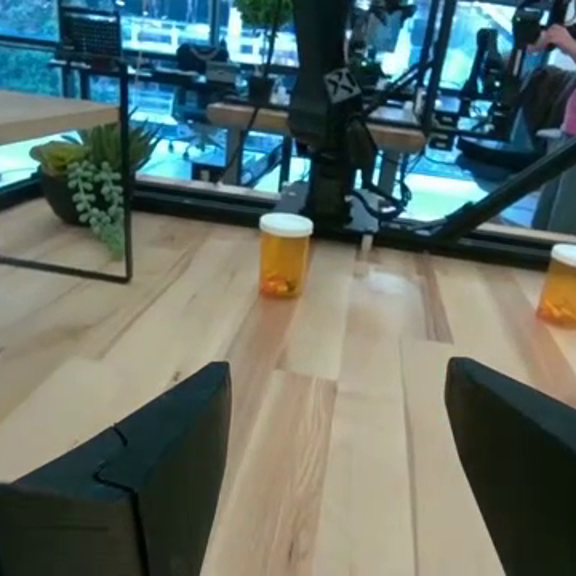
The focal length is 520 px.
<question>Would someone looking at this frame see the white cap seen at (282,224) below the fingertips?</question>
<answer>No.</answer>
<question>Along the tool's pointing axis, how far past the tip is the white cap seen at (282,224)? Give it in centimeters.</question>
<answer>Roughly 33.3 centimeters.</answer>
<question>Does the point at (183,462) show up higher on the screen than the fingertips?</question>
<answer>No.</answer>
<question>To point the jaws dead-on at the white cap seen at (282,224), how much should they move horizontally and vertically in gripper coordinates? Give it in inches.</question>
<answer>Shift 0.7 inches left and 1.6 inches down.</answer>
